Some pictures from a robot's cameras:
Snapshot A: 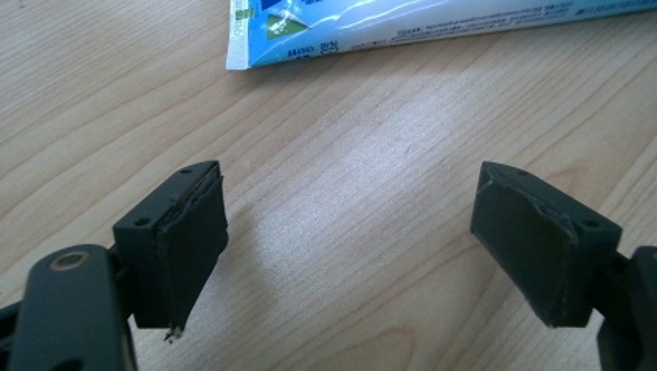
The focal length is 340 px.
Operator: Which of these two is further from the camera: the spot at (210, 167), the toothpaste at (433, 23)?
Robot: the toothpaste at (433, 23)
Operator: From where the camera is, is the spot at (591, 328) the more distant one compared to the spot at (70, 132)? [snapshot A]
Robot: no
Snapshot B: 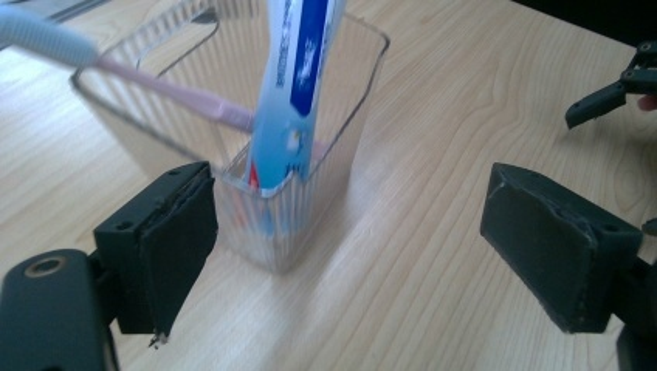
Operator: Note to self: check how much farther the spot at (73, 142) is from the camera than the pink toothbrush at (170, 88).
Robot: 92 mm
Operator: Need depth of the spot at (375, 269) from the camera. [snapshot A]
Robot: 107 mm
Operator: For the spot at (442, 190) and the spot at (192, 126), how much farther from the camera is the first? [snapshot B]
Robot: 45 mm
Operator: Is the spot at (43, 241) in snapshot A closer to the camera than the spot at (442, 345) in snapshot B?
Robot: yes
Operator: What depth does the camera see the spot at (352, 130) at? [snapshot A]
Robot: 125 mm
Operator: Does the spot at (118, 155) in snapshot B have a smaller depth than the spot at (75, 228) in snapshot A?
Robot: no
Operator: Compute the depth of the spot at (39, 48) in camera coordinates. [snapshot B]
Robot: 123 mm
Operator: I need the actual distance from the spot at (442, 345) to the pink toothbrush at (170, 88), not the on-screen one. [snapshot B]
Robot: 196 mm
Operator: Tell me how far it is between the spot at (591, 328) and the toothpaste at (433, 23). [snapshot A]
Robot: 113 mm
